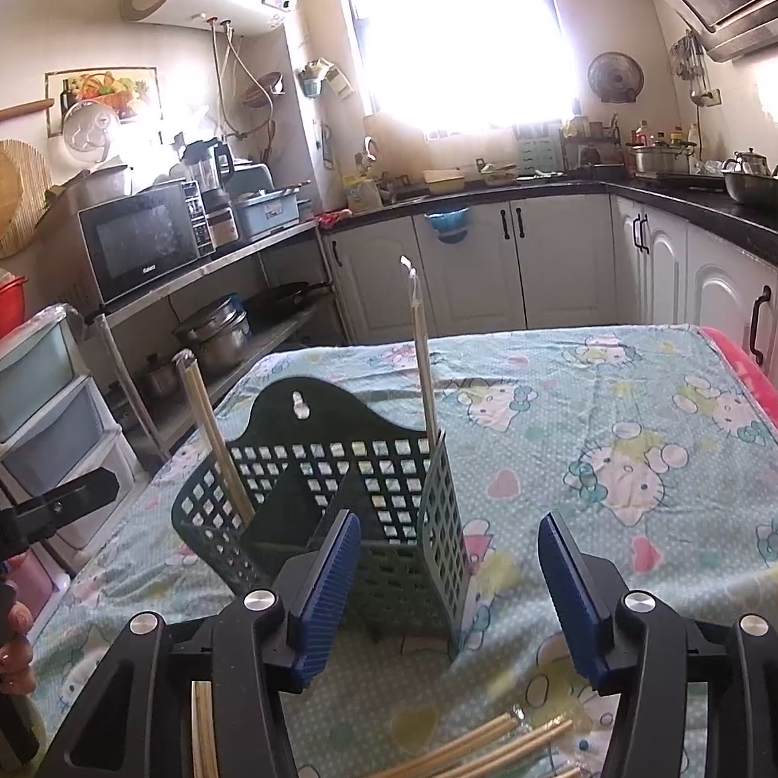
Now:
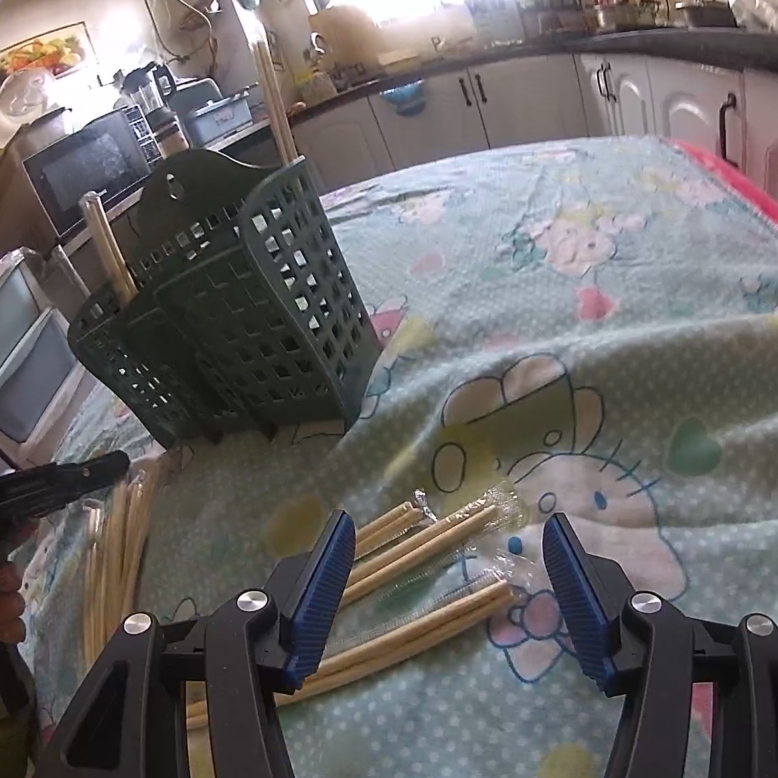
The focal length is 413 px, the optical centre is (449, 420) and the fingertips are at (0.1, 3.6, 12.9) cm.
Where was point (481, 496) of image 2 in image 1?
[561, 713]
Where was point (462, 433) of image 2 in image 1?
[548, 668]
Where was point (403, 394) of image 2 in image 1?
[502, 632]
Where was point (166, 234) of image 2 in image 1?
[280, 440]
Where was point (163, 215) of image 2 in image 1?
[280, 423]
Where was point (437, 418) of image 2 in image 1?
[532, 657]
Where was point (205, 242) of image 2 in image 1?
[326, 466]
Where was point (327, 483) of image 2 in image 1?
[441, 695]
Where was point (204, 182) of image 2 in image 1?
[335, 415]
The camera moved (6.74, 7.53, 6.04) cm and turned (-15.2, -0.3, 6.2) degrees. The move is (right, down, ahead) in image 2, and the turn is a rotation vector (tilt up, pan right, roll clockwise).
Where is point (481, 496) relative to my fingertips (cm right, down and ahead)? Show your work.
In image 1: (561, 713)
Lens distortion: too large to triangulate
Estimated depth ~ 15.9 cm
Right of the camera = (x - centre x) * depth / focal length = (481 - 449) * 15.9 / 413 = 1.2 cm
Down from the camera = (y - centre y) * depth / focal length = (496 - 420) * 15.9 / 413 = 2.9 cm
From the fingertips = (right, down, depth) - fingertips = (1.2, 2.9, 15.9) - (0.1, 3.6, 12.9) = (1.1, -0.7, 3.0) cm
Between the fingers? no
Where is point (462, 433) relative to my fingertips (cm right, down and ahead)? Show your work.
In image 1: (548, 668)
Lens distortion: too large to triangulate
Estimated depth ~ 17.6 cm
Right of the camera = (x - centre x) * depth / focal length = (462 - 449) * 17.6 / 413 = 0.6 cm
Down from the camera = (y - centre y) * depth / focal length = (433 - 420) * 17.6 / 413 = 0.6 cm
From the fingertips = (right, down, depth) - fingertips = (0.6, 0.6, 17.6) - (0.1, 3.6, 12.9) = (0.5, -3.0, 4.7) cm
Between the fingers? no
